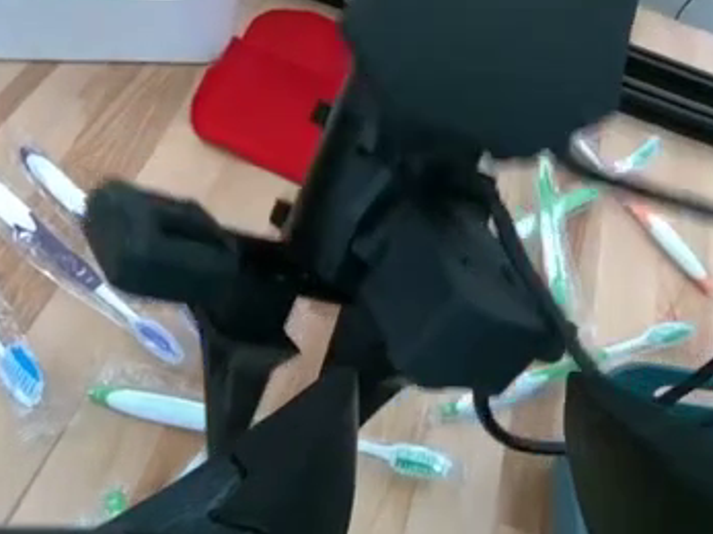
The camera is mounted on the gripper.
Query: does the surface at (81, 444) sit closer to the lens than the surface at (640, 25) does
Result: Yep
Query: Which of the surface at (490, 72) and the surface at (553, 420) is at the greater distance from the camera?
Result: surface at (553, 420)
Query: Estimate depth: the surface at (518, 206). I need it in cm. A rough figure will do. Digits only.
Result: 47
